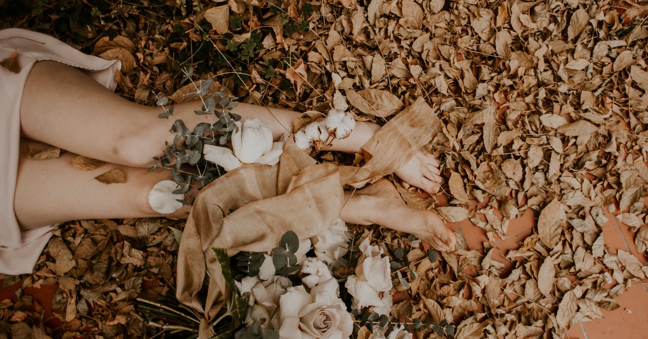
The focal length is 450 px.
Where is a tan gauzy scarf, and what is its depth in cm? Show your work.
Pixel: (282, 203)
Opposite edges: (177, 267), (434, 112)
Span in pixels = √((434 - 177)² + (267 - 112)²) = 300 px
Actual span ≈ 51.2 cm
Depth = focal length × actual span / span in pixels = 450 × 51.2 / 300 = 76.8 cm
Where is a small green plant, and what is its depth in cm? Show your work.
Pixel: (197, 135)
Opposite edges: (180, 200), (213, 81)
Span in pixels = √((213 - 180)² + (200 - 81)²) = 123 px
Actual span ≈ 21.7 cm
Depth = focal length × actual span / span in pixels = 450 × 21.7 / 123 = 79.4 cm
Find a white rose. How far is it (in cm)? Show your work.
Pixel: (246, 147)
Opposite edges: (204, 157), (282, 141)
Span in pixels = √((282 - 204)² + (157 - 141)²) = 80 px
Actual span ≈ 13.0 cm
Depth = focal length × actual span / span in pixels = 450 × 13.0 / 80 = 73.1 cm
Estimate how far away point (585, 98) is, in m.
1.008
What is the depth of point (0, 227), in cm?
83.4
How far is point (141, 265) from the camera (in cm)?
99.6
